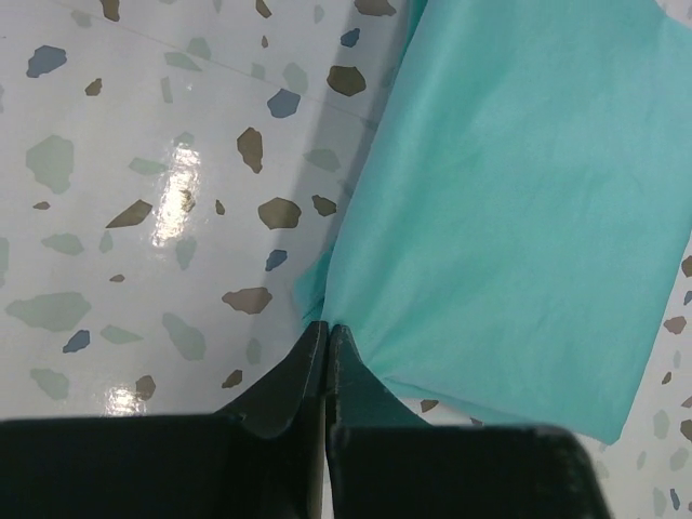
1. Tell me if the spot at pixel [198, 450] is farther away than the cloth seen at [519, 195].
a) Yes b) No
b
2. How much distance separates the camera from the spot at pixel [426, 50]?
a) 18.6cm b) 11.1cm c) 52.3cm d) 31.2cm
a
3. How far into the scene is the spot at pixel [630, 39], counting from the camera?
a) 5.0cm b) 22.2cm c) 10.5cm d) 46.8cm
b
4. What depth does the camera see the spot at pixel [80, 127] at?
a) 35.4cm b) 76.8cm c) 16.3cm
c
5. Depth reading at the spot at pixel [143, 258]?
a) 33.2cm b) 17.2cm
b
6. Depth of the spot at pixel [176, 208] from the viewer?
a) 30.7cm b) 17.6cm c) 53.7cm
b
